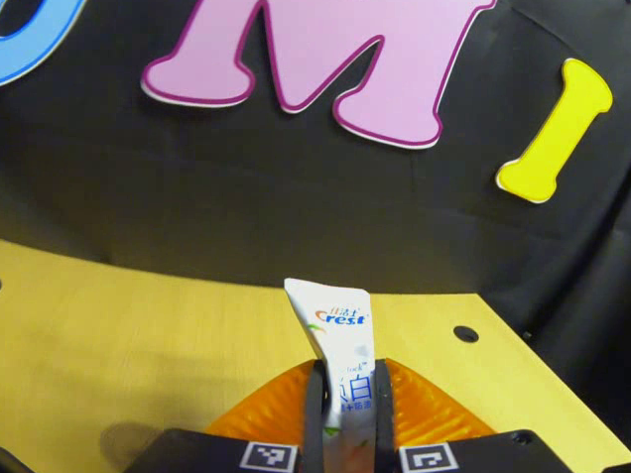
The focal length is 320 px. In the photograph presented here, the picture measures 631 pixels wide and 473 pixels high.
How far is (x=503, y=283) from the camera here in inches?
24.89

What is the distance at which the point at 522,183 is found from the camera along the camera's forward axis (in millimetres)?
453

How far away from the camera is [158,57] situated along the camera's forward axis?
268mm

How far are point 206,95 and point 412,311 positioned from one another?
1.704 feet

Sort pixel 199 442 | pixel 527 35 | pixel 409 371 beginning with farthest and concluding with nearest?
pixel 527 35 > pixel 409 371 > pixel 199 442

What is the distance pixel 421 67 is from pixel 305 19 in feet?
0.52

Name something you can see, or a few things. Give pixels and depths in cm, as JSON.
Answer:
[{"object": "toothpaste", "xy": [342, 335], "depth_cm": 13.4}]

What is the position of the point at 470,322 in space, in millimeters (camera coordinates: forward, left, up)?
(560, -305, -201)

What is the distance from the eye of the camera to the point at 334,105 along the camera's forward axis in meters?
0.35

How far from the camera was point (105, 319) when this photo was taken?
375mm

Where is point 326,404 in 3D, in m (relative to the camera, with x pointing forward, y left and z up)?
(0.110, -0.002, -0.075)

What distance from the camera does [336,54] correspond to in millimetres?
303

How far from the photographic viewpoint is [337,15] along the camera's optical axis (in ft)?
0.89

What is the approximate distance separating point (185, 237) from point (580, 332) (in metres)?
0.97

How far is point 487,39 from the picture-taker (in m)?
0.30

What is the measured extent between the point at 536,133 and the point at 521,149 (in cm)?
4.3

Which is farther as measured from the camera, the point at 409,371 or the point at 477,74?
the point at 477,74

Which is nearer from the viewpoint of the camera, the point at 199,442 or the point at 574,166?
the point at 199,442
